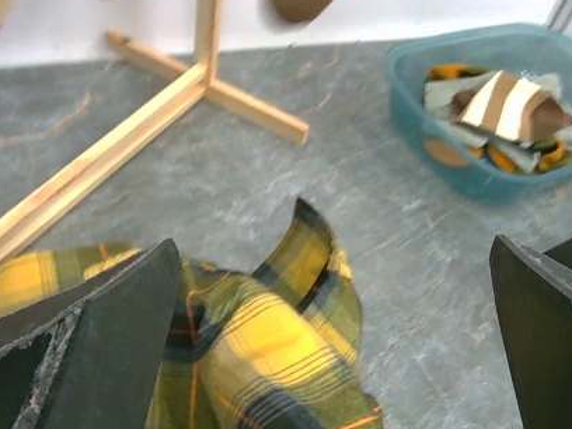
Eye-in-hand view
For this image, determine the depth of the spot at (334,275). (in centimetres) -> ~42.6cm
Please tell me the depth of the spot at (453,63) as seen from the camera. (in centimetres) -> ~71.5cm
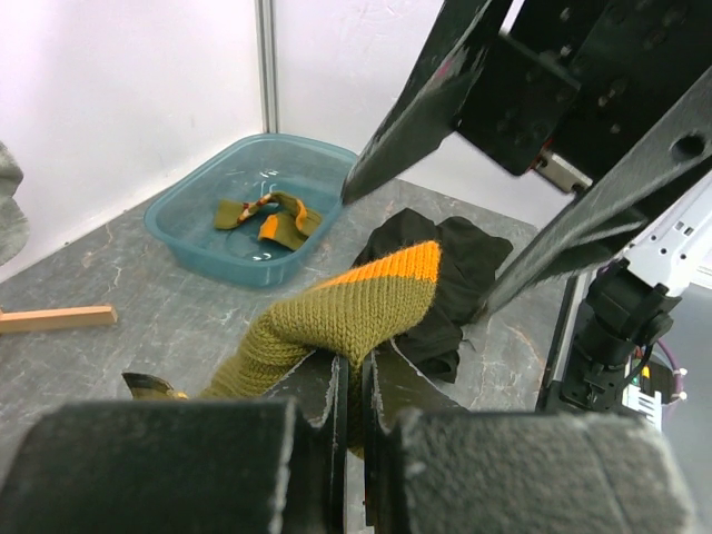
For this image, determine the depth of the olive-orange sock at (356,300). (in centimetres) -> ~10.5cm
Please tell me the depth of the spot at (282,276) as seen from the camera. (in centimetres) -> ~62.3cm
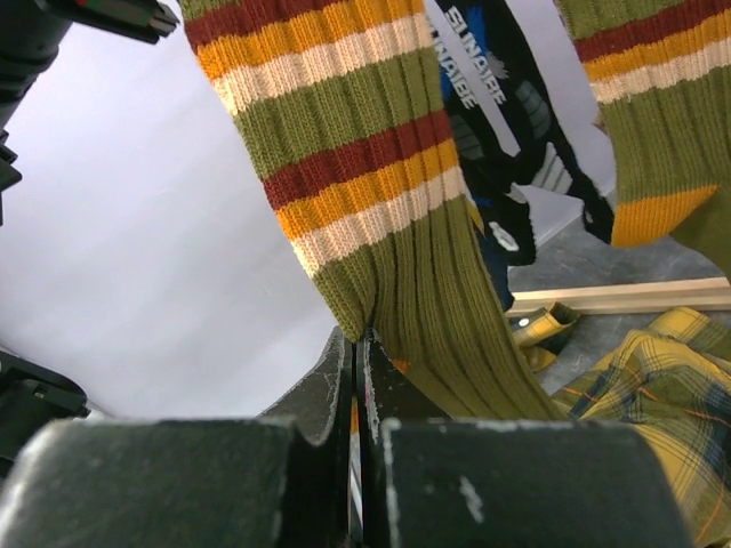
For this image, determine the depth of the olive-orange striped sock at (377,218). (in centimetres) -> ~12.8cm
Please tell me the depth of the spot at (112,332) as seen from the camera. (in centimetres) -> ~64.5cm
